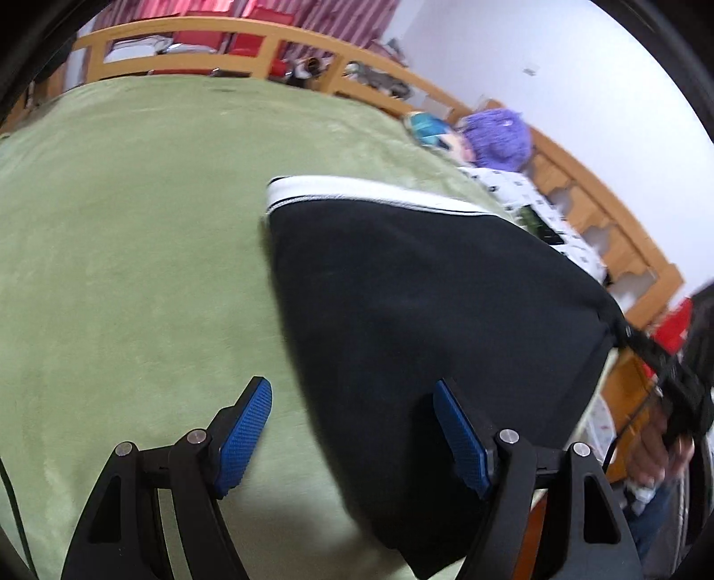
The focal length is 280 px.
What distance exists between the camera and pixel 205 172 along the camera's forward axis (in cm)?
27.7

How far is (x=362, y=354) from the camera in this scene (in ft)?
0.493

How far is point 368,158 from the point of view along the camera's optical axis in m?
0.508

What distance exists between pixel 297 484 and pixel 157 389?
99 millimetres

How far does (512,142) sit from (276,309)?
4.235 ft

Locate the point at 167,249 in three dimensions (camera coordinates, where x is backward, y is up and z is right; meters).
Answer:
(-0.190, 0.051, -0.154)

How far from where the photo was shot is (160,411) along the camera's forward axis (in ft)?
0.401

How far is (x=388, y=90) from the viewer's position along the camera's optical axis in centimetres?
161.2

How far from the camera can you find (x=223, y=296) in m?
0.188

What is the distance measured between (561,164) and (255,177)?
1.300 metres

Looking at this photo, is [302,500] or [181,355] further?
[181,355]

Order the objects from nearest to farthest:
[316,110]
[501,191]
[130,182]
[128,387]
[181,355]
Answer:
[128,387] < [181,355] < [130,182] < [316,110] < [501,191]

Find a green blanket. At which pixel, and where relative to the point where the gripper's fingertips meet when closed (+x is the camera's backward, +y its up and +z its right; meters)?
(134, 222), offset (-0.059, 0.118, -0.205)

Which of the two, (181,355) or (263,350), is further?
(263,350)

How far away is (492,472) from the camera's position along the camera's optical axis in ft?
0.199

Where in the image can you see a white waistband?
(357,192)

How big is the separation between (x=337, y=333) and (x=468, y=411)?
0.300ft

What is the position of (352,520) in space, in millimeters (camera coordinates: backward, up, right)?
(-129, -124, 0)

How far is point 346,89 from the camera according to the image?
0.834 metres
